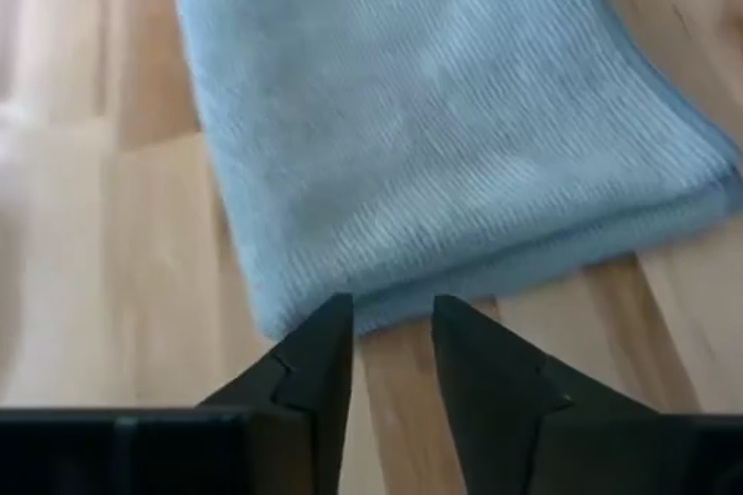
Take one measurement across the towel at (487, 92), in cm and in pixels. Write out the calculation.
True span ≈ 13.3 cm
Edges: (214, 167), (637, 52)
Span in pixels = √((637 - 214)² + (167 - 52)²) = 438 px
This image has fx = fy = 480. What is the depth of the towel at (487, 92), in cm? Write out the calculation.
Depth = focal length × true span / span in pixels = 480 × 13.3 / 438 = 14.6 cm
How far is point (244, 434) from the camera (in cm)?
3.4
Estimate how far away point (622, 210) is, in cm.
13.2
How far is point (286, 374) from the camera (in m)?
0.07
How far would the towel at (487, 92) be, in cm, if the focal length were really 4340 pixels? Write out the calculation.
Depth = focal length × true span / span in pixels = 4340 × 13.3 / 438 = 131.8 cm
